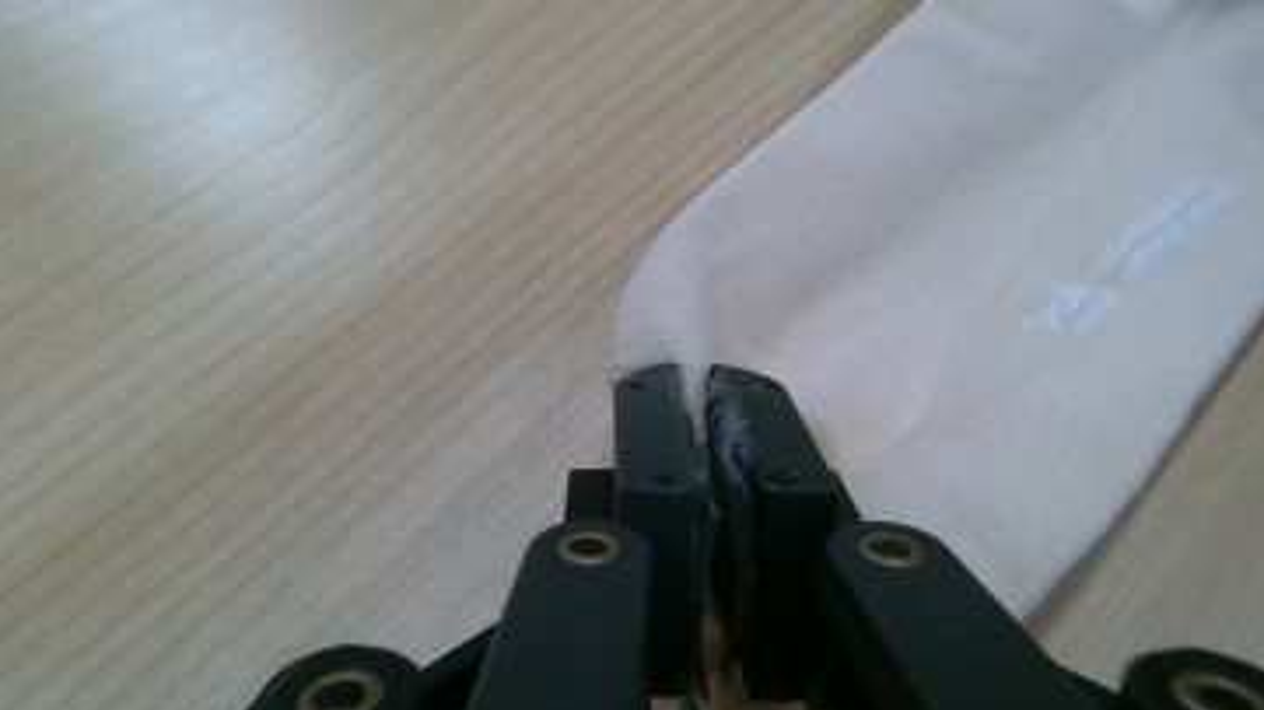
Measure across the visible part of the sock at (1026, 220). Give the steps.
Real size ~ 8.5 cm
Edge pixels: (839, 84), (1224, 364)
Apparent size = sqrt((1224 - 839)**2 + (364 - 84)**2) = 476 px
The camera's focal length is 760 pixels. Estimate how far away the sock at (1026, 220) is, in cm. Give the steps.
Depth = focal length * real size / apparent size = 760 * 8.5 / 476 = 13.6 cm
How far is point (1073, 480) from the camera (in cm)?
10.2
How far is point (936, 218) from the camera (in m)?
0.133
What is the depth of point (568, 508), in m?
0.089
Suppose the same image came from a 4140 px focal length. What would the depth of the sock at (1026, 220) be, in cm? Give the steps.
Depth = focal length * real size / apparent size = 4140 * 8.5 / 476 = 73.9 cm
